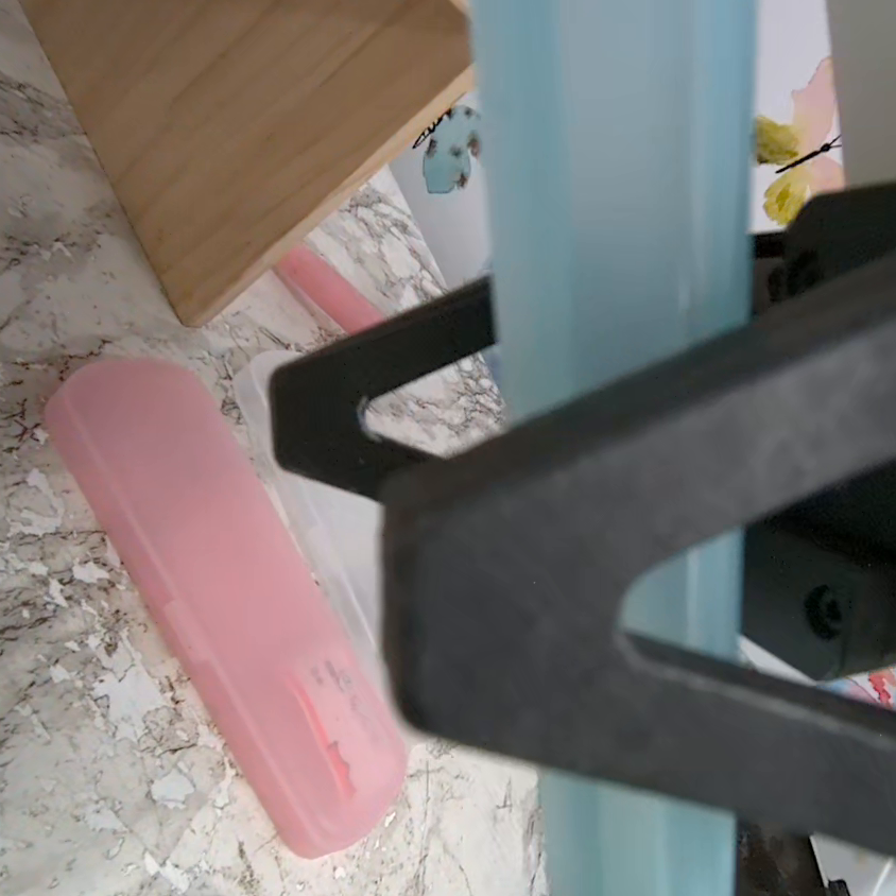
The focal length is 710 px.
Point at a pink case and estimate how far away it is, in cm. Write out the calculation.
Position in the image: (220, 595)
Edges: (102, 359), (373, 828)
Apparent size = √((373 − 102)² + (828 − 359)²) = 542 px
True size ≈ 22.0 cm
Distance = focal length × true size / apparent size = 710 × 22.0 / 542 = 28.8 cm
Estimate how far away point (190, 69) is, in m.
0.31
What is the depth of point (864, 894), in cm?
37.6
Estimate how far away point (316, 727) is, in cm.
30.9
